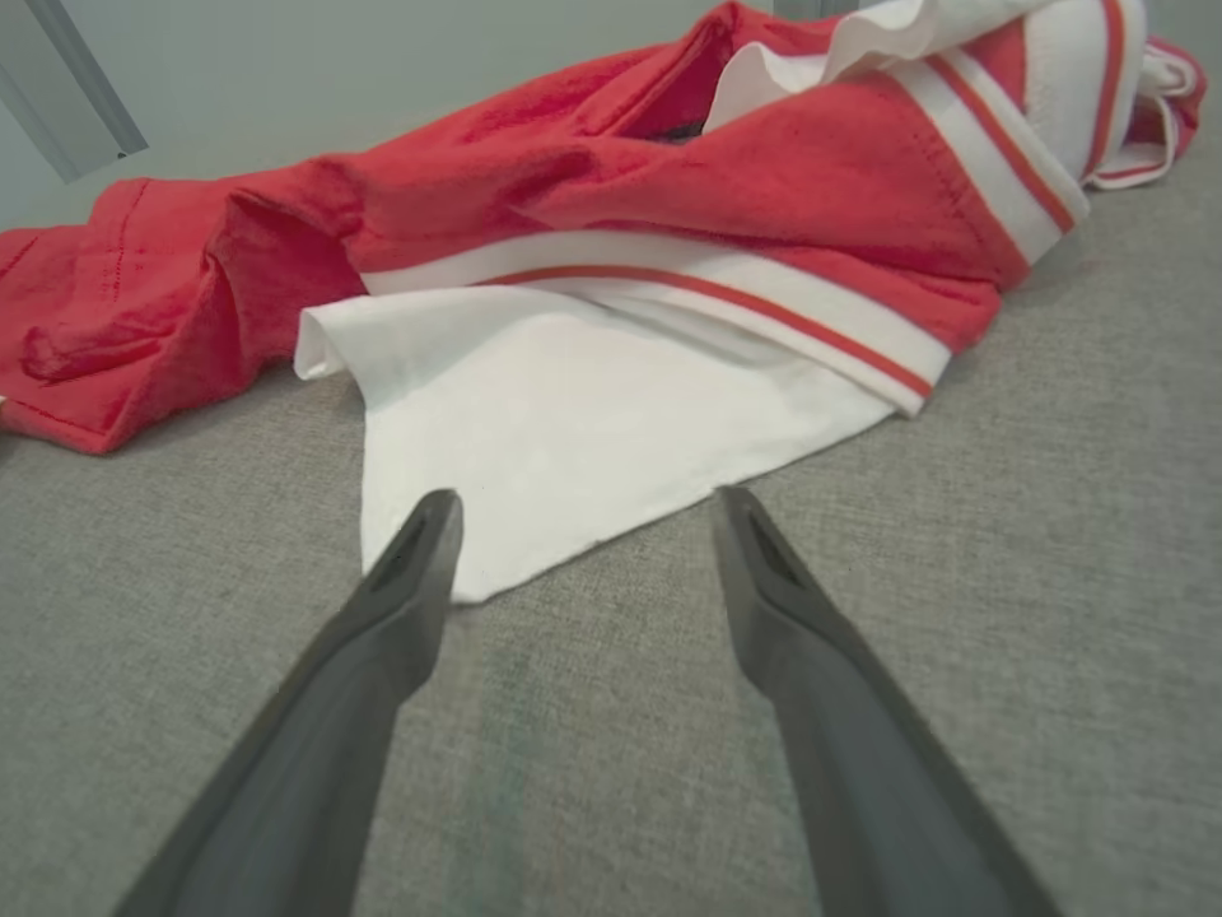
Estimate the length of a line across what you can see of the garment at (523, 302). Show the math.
Real size ≈ 37.9 cm
Edge pixels: (58, 441), (1199, 102)
Apparent size = sqrt((1199 - 58)^2 + (441 - 102)^2) = 1190 px
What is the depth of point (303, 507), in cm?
16.5
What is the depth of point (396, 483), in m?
0.158
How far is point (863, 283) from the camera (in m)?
0.143
